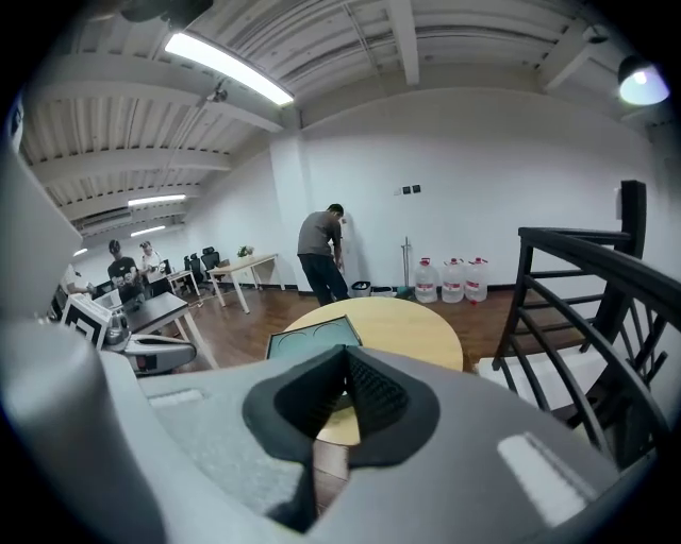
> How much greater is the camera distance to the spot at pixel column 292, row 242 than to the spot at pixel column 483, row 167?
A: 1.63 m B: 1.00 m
B
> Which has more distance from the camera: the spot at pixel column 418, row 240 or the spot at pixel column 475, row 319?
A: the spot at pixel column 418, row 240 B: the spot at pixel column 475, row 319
A
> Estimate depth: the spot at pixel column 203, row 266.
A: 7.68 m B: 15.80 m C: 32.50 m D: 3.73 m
D
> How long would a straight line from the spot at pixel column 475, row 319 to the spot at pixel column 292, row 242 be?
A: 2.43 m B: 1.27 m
A
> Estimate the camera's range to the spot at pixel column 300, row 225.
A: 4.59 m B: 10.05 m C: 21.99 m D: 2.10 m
D
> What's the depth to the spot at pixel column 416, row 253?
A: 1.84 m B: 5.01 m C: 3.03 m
A
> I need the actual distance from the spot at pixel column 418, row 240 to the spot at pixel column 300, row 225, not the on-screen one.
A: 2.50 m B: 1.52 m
B
